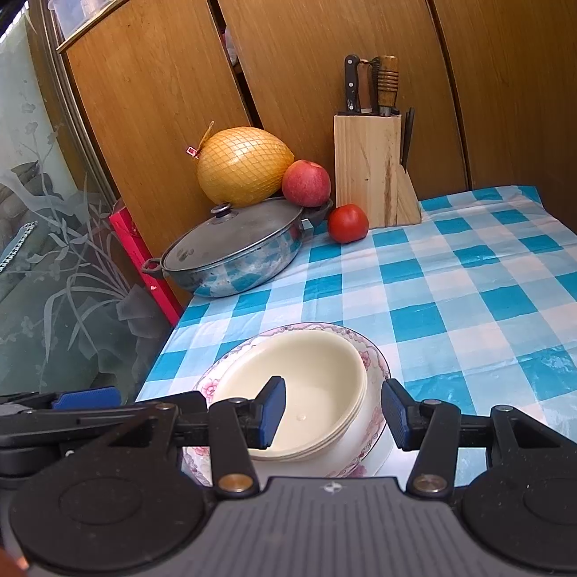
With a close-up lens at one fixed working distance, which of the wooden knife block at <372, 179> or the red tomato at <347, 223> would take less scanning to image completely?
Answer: The red tomato.
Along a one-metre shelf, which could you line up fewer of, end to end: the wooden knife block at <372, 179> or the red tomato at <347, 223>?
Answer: The wooden knife block.
